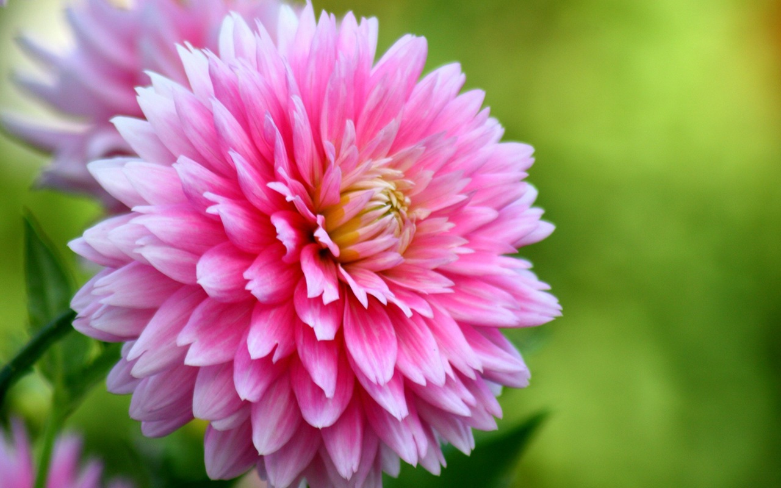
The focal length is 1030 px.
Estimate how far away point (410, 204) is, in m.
0.253
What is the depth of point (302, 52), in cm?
24.2
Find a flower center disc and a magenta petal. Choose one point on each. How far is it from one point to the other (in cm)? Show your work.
Flower center disc: at (371, 217), depth ≈ 24.5 cm
Magenta petal: at (370, 340), depth ≈ 23.4 cm
Gap in the image plane ≈ 2.8 cm
Depth gap = 24.5 - 23.4 = 1.1 cm
Distance = sqrt(gap in the image plane^2 + depth gap^2) = sqrt(2.8^2 + 1.1^2) = 3.0 cm
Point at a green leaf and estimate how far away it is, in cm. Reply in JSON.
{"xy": [52, 304], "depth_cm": 24.9}
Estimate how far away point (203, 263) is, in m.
0.218
